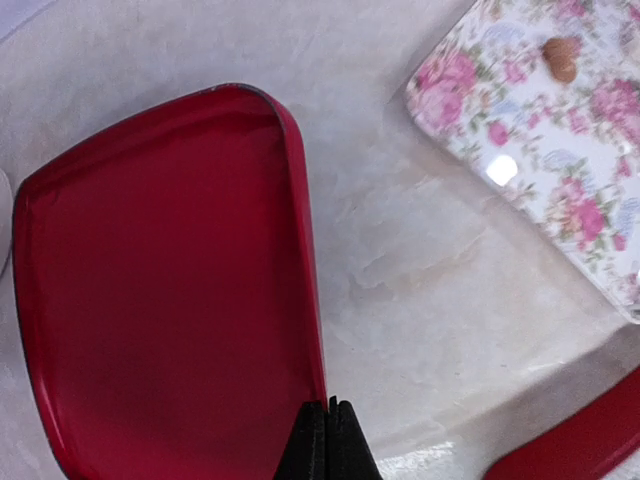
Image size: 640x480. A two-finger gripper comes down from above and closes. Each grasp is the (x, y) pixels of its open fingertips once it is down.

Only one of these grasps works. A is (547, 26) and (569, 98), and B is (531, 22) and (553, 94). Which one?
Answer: A

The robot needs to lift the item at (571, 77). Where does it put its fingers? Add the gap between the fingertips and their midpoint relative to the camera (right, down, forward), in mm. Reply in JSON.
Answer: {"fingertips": [[535, 55], [581, 64]], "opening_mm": 43, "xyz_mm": [164, -124, 182]}

